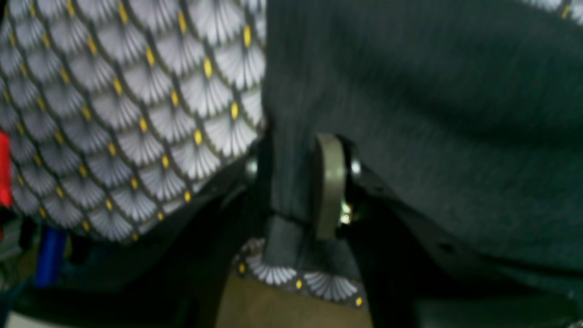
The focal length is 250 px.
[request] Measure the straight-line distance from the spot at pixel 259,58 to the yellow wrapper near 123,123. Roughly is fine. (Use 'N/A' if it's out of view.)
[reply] N/A
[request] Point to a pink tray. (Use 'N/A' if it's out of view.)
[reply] N/A
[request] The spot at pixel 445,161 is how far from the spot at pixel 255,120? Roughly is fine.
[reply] 0.11 m.
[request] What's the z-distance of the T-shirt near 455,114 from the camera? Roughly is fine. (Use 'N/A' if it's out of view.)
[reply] 0.12 m.
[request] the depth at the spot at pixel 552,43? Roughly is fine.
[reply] 0.11 m.
